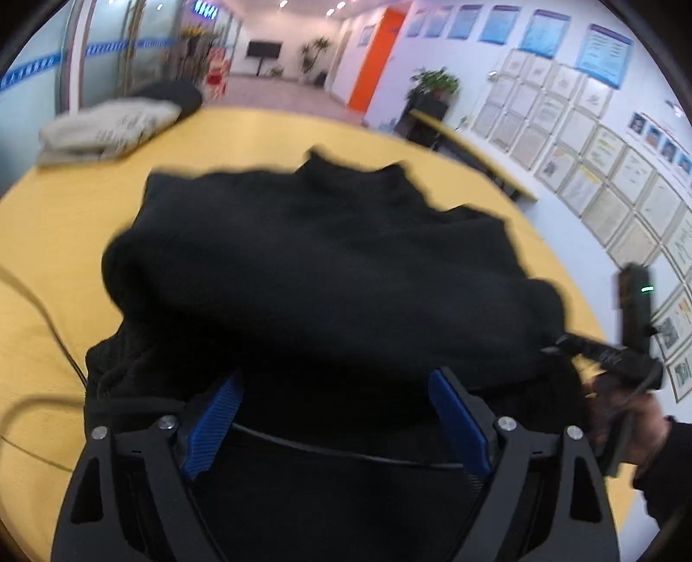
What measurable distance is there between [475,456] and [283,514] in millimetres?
113

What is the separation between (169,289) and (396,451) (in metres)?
0.16

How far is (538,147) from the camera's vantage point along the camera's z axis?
1250mm

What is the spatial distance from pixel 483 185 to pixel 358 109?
481.5 cm

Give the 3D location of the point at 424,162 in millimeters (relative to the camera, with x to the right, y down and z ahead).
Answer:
(247, -376, 653)

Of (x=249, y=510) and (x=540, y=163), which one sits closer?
(x=249, y=510)

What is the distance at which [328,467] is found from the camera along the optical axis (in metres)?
0.14

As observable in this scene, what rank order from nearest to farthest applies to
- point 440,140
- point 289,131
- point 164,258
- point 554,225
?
1. point 164,258
2. point 289,131
3. point 554,225
4. point 440,140

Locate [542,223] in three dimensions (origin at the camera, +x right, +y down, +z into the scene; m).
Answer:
(1.377, -0.485, 1.329)

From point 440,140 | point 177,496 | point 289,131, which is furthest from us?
point 440,140

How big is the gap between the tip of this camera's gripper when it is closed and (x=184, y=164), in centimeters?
38.8

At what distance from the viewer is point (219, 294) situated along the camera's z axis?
3.75 inches

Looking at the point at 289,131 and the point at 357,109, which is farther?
the point at 357,109

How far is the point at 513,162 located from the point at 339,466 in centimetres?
221.2

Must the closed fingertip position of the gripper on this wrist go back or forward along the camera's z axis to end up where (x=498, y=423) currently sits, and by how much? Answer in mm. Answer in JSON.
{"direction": "back", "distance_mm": 64}

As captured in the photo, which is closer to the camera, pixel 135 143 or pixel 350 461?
pixel 350 461

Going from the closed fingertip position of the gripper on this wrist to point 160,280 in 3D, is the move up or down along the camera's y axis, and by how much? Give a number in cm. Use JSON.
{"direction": "up", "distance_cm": 4.1}

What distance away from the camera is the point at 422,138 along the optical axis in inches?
85.59

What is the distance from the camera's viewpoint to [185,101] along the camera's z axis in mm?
416

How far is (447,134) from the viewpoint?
1.72 metres

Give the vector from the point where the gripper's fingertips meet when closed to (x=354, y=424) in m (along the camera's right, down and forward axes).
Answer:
(0.011, 0.046, 0.022)

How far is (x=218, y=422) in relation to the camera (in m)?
0.08

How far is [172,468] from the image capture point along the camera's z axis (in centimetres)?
4.7

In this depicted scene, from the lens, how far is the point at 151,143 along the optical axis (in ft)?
1.16

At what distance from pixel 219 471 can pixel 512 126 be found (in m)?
2.42

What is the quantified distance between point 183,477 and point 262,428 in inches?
3.91

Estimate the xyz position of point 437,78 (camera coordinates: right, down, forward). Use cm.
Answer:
(102.4, -220.0, 185.6)
